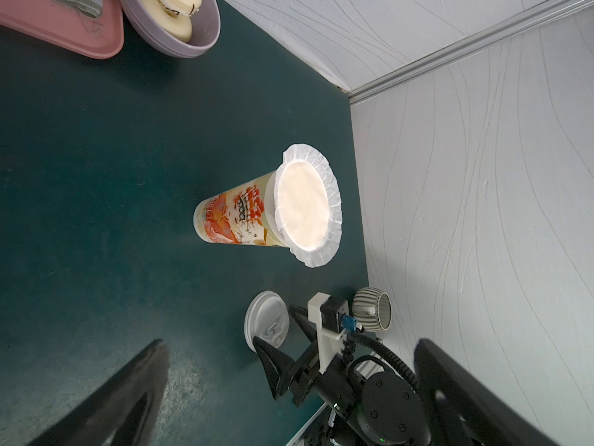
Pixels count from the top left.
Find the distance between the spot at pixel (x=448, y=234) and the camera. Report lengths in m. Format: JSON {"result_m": 0.653}
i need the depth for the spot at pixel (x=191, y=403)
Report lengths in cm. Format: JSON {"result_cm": 31.2}
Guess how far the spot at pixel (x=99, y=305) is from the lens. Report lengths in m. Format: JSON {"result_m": 0.249}
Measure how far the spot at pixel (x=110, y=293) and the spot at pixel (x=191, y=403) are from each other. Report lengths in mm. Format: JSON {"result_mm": 165}
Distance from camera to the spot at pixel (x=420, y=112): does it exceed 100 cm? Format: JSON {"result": false}
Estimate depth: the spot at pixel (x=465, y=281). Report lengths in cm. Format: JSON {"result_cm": 63.2}
